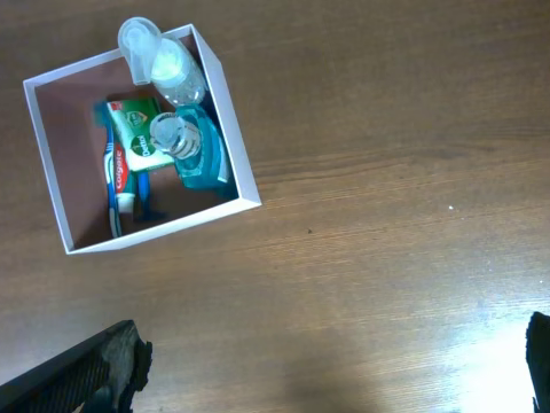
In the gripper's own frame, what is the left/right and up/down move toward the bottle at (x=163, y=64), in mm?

143 mm left / 48 mm up

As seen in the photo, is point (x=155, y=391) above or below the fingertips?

Below

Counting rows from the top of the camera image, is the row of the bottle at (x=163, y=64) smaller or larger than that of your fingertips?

Smaller

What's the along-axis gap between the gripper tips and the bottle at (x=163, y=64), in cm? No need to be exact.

Around 28 cm

